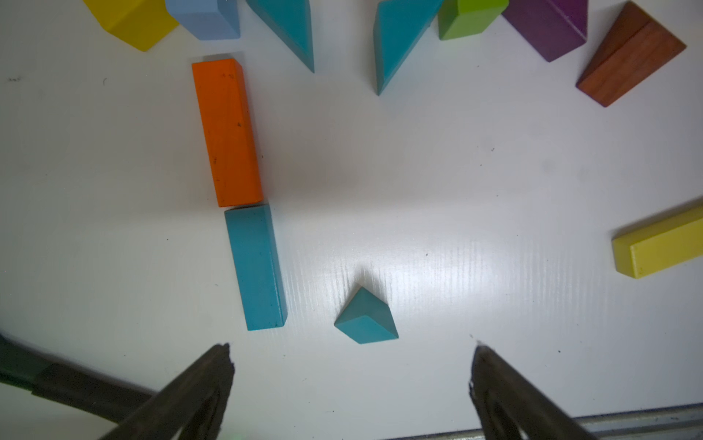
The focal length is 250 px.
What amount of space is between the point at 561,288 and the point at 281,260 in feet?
0.761

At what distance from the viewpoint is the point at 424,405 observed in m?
0.223

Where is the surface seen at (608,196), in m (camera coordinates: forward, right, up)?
(0.191, 0.201, 0.017)

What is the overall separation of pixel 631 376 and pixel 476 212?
0.683 ft

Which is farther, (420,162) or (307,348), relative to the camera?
(307,348)

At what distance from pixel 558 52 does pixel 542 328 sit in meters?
0.198

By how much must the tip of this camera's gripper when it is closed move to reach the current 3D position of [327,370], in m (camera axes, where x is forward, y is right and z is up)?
(0.120, -0.020, -0.074)

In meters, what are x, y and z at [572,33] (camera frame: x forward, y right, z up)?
(0.147, 0.133, 0.104)

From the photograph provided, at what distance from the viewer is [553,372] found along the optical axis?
0.218m

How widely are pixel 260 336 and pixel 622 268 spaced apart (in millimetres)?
300

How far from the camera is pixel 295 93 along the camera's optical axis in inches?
6.89

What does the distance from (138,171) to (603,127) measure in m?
0.348

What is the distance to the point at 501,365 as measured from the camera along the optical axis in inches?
3.19

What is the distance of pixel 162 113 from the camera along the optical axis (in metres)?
0.177

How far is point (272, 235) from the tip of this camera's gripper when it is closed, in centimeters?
11.7

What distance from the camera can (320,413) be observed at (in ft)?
0.731

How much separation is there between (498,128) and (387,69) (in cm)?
9.5

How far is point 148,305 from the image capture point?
20.3 centimetres

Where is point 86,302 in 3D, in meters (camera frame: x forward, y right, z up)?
(0.202, -0.218, -0.064)

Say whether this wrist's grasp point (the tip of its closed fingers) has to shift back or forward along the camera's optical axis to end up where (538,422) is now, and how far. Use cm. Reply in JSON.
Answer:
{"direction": "back", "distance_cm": 3.4}

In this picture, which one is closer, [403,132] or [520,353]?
[403,132]

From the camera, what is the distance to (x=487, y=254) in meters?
0.197

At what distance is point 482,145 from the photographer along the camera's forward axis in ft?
0.595

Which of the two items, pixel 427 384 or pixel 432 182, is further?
pixel 427 384

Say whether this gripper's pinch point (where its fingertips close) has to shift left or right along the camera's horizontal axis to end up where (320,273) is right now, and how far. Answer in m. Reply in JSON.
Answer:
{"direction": "left", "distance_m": 0.025}
